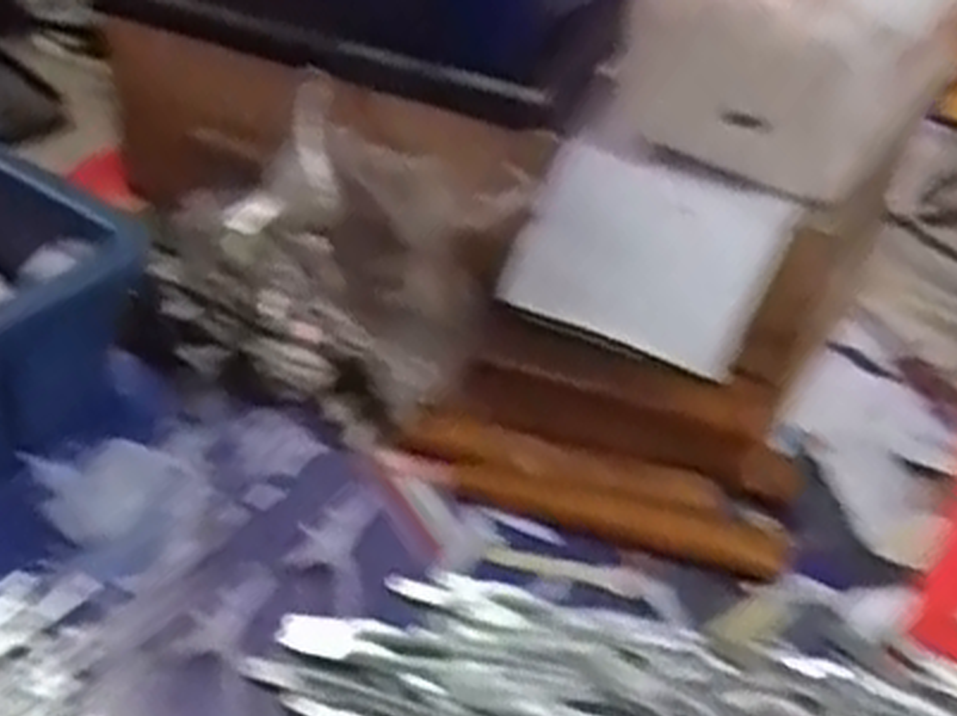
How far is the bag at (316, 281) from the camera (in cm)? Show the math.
Opposite edges: (159, 223), (461, 370)
Real size: about 13.4 cm
Size in pixels = sqrt((461 - 159)^2 + (370 - 223)^2) = 336 px
Focal length: about 1340 px
Depth = focal length * real size / size in pixels = 1340 * 13.4 / 336 = 53.4 cm
